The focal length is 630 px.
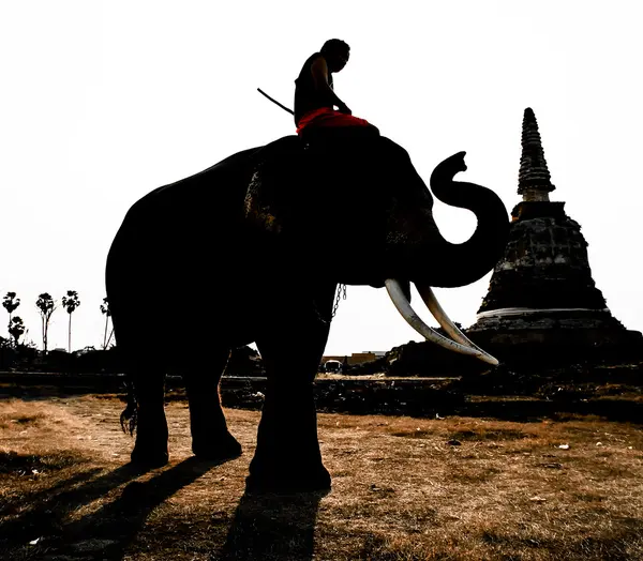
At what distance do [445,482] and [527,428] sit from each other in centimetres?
396

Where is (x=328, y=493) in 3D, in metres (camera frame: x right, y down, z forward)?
(0.05, 1.42, 4.20)

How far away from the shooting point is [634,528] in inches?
130

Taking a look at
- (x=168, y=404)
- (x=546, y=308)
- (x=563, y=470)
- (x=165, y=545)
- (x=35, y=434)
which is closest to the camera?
(x=165, y=545)

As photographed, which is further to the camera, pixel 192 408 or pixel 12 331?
pixel 12 331

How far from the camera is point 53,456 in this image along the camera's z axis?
534 cm

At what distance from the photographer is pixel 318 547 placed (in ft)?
10.0

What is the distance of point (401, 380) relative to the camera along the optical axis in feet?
63.6

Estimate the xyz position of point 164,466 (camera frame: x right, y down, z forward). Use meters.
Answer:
(-1.33, 1.57, 5.34)

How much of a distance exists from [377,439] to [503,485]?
2.52 m

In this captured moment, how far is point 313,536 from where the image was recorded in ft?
10.5

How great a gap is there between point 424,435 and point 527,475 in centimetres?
248

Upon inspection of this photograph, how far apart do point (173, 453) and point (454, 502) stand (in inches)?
126

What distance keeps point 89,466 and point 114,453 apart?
857 mm

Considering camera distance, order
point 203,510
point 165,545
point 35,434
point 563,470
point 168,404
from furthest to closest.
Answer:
point 168,404 → point 35,434 → point 563,470 → point 203,510 → point 165,545

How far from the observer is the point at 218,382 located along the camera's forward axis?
20.5ft

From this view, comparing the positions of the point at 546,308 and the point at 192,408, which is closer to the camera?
the point at 192,408

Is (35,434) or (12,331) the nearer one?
(35,434)

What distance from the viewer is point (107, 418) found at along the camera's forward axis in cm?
966

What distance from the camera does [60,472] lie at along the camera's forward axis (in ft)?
15.8

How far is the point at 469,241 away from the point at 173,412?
799 centimetres

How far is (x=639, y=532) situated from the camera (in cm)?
324

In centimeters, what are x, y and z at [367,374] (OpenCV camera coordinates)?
(217, 446, 3005)
